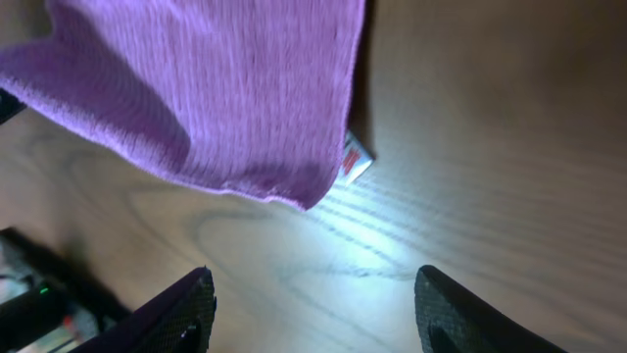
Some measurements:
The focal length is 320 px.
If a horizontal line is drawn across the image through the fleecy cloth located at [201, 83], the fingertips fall below it.
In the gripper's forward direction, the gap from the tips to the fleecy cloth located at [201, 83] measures 15 centimeters.
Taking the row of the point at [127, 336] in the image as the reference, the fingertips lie above it.
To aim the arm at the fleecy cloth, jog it 8 centimeters to the left and 4 centimeters up.
